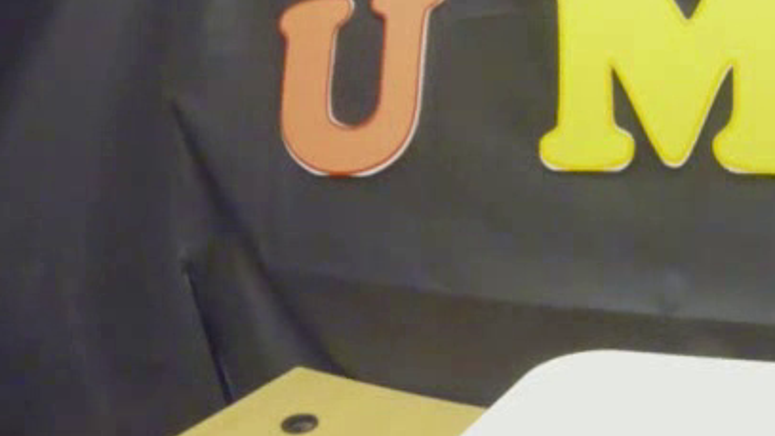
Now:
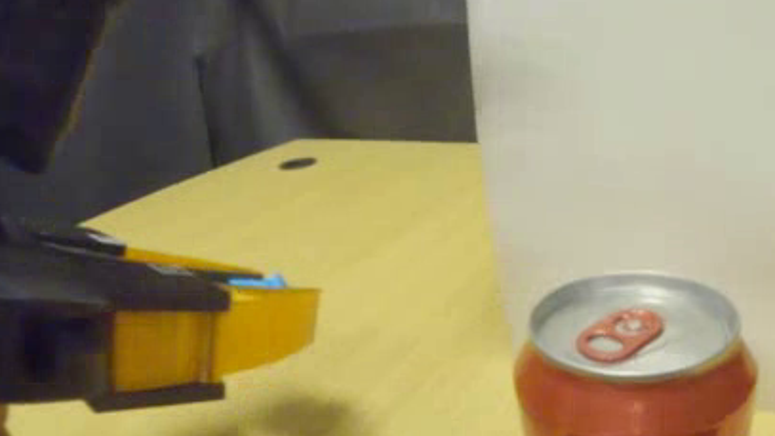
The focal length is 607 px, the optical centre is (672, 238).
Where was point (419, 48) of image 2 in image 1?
[412, 306]
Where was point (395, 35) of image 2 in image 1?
[384, 290]
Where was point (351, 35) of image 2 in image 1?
[339, 272]
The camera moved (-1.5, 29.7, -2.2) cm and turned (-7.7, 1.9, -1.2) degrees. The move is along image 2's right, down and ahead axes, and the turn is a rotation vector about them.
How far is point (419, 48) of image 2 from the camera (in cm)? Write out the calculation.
Same point in image 1: (412, 306)
Lens distortion: too large to triangulate
Depth by eye ≈ 78.2 cm
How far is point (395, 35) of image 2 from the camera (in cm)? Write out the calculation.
Same point in image 1: (384, 290)
Lens distortion: too large to triangulate
Depth by eye ≈ 78.0 cm
